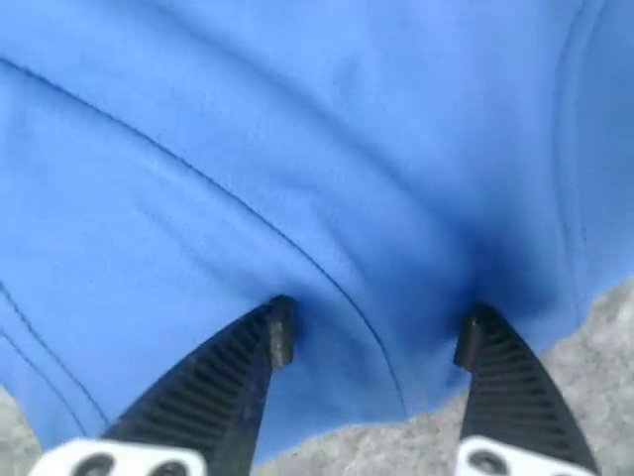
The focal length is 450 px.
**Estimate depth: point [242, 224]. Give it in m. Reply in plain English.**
About 0.109 meters from the camera.

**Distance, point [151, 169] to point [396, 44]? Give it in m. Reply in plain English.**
About 0.061 meters, straight-line.

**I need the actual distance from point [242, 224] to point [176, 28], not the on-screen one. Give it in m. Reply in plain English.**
Estimated: 0.045 meters.

